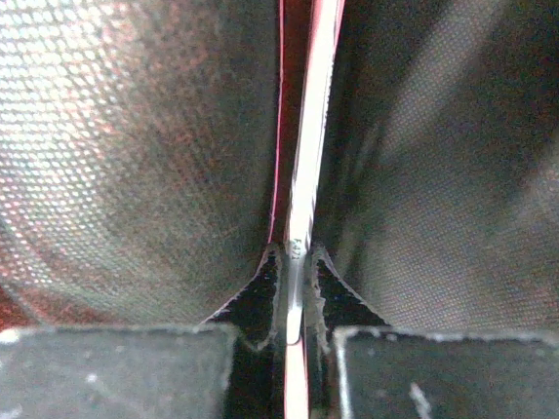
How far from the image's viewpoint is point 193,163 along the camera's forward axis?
93 mm

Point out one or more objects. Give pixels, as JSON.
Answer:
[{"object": "thin pink-and-white strip", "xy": [313, 112]}]

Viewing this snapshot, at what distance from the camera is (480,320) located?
14.8 centimetres

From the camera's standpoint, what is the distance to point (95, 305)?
0.11m

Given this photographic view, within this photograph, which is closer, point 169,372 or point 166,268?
point 169,372

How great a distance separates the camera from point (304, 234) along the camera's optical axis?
0.13 meters

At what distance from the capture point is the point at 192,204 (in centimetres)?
9.9

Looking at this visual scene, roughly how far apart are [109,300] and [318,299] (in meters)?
0.05

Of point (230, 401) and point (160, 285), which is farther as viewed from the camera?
point (160, 285)

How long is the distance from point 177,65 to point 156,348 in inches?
2.29

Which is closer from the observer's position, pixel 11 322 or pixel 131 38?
pixel 131 38

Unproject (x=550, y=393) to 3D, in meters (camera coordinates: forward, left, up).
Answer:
(0.030, -0.020, -0.014)

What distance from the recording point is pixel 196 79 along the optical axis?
0.08 metres

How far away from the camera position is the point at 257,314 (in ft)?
0.27

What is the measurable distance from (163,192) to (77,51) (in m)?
0.03

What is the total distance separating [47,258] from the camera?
0.10m

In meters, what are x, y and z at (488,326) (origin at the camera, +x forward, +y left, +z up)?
(0.147, -0.075, -0.042)

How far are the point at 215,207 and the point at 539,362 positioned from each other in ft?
0.27
